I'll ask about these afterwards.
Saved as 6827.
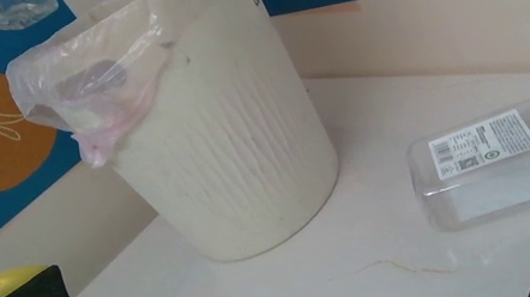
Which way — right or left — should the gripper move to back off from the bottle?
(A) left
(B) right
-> A
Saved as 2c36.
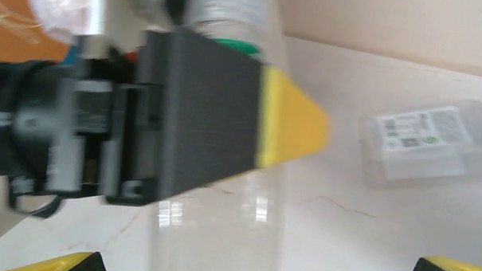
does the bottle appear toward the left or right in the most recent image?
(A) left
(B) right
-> B
